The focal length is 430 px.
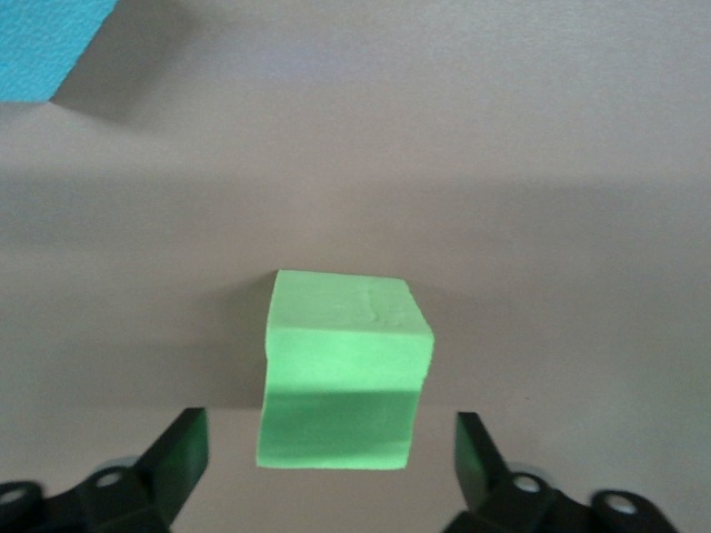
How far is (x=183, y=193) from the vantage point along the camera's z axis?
180 mm

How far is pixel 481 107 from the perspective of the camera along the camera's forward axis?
176 mm

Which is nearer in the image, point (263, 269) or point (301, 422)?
point (301, 422)

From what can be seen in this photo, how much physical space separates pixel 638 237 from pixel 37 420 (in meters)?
0.31

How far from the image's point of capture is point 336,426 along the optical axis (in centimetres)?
13.8

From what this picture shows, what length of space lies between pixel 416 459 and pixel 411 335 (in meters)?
0.14

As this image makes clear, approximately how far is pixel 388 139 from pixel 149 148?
0.10 metres

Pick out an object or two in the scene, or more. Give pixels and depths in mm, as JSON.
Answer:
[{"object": "green block", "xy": [342, 372], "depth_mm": 133}]

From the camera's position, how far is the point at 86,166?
173mm

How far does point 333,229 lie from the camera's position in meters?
0.19

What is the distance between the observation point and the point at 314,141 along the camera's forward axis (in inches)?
6.94

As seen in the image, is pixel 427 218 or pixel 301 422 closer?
pixel 301 422

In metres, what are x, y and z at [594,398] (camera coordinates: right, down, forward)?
(0.133, 0.071, 0.240)

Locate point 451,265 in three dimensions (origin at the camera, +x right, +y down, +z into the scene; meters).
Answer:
(0.043, -0.003, 0.202)

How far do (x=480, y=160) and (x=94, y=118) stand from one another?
0.16 metres

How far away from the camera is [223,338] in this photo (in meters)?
0.21

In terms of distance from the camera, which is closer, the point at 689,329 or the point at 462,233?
the point at 462,233

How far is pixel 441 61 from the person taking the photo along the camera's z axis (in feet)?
0.55
